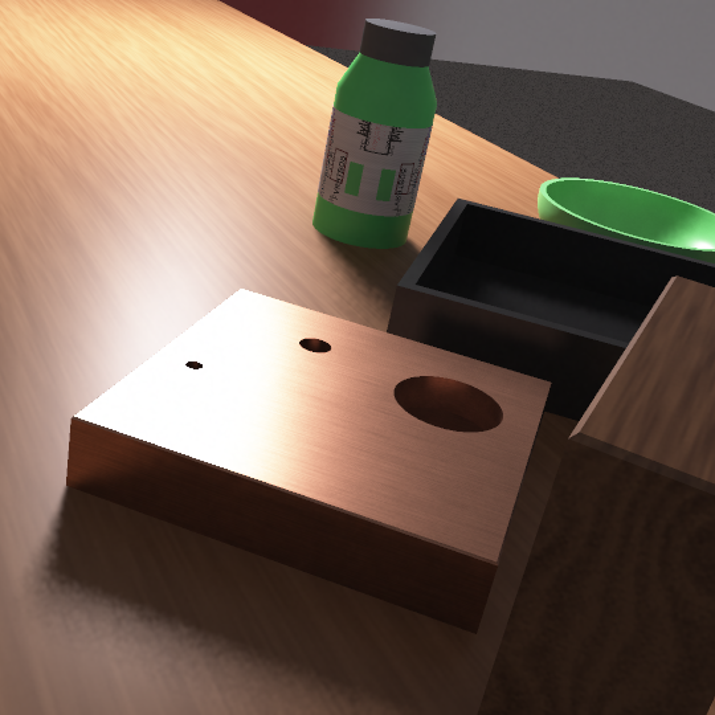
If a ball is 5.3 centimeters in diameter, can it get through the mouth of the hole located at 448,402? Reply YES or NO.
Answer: NO
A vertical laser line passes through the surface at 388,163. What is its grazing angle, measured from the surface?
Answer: Approx. 0 degrees
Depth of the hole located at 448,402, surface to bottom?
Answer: Approx. 1.0 centimeters
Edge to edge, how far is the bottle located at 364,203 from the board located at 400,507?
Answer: Approx. 12.2 centimeters
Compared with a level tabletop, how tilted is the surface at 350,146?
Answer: Approx. 90 degrees
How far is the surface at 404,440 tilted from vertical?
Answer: Approx. 90 degrees
